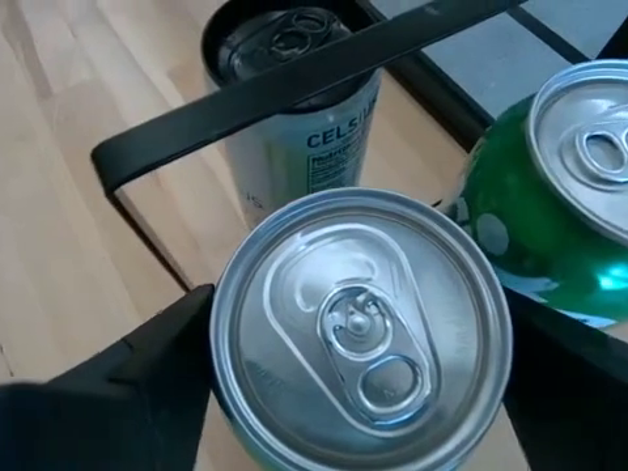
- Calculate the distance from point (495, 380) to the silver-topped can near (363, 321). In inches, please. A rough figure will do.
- Roughly 1 inch
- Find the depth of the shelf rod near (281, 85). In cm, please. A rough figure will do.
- Roughly 9 centimetres
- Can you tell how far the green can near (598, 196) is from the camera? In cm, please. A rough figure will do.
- Roughly 9 centimetres
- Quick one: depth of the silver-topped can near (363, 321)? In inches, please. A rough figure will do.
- Roughly 3 inches
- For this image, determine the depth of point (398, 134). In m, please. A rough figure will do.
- Roughly 0.31 metres
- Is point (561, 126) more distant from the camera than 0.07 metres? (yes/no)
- Yes
